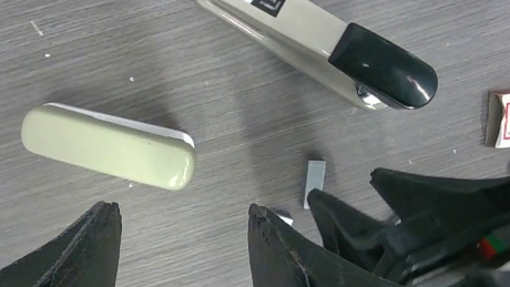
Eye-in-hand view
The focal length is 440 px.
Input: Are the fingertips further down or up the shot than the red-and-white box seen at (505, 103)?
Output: Down.
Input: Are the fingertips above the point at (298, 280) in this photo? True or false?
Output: True.
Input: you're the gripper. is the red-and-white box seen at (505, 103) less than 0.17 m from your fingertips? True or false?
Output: False.
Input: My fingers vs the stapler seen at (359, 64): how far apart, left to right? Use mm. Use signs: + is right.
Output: +98
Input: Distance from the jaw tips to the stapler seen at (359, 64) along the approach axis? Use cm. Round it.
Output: 11
